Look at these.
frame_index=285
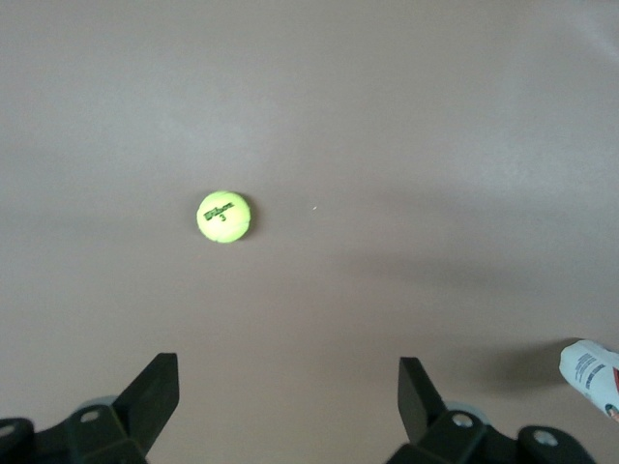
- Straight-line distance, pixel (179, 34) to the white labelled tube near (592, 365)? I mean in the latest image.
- Roughly 28.1in.
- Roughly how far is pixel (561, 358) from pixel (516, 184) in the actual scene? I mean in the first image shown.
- Roughly 10.9in.
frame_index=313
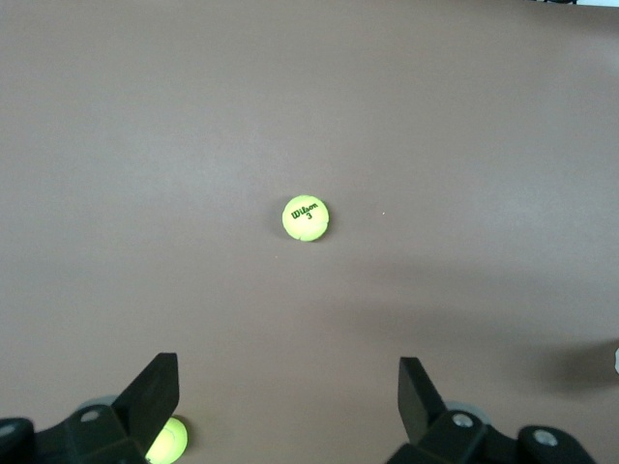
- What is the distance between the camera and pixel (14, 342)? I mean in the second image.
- Roughly 24.5in.
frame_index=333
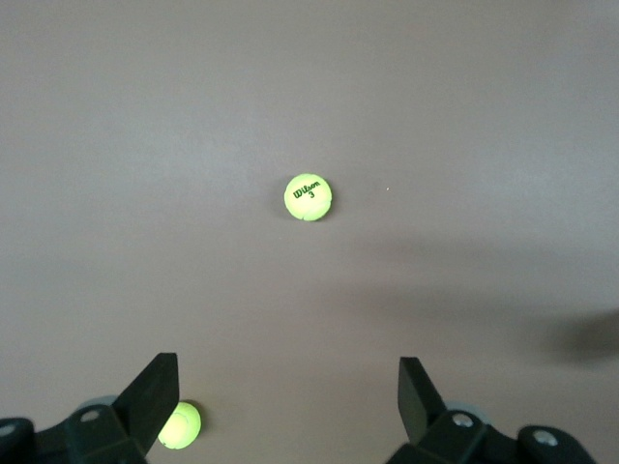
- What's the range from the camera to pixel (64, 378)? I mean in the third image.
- Roughly 24.8in.
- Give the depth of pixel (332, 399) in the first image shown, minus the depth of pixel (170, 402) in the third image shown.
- 17.5in.
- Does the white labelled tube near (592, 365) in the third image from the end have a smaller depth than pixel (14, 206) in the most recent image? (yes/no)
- Yes.
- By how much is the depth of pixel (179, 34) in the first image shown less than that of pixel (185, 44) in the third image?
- 3.0in.
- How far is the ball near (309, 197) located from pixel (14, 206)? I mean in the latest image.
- Roughly 19.2in.
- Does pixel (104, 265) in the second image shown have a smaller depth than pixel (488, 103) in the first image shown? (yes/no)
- No.
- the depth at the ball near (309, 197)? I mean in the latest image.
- Roughly 20.6in.
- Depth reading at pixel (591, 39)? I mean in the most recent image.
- Roughly 21.6in.
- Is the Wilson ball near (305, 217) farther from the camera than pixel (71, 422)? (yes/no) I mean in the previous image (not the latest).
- Yes.
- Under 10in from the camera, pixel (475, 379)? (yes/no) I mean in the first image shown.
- No.
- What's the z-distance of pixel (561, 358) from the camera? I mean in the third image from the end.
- Roughly 22.2in.
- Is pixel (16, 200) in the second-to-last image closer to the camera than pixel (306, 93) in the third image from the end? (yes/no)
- No.
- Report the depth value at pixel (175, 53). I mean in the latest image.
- Roughly 22.5in.
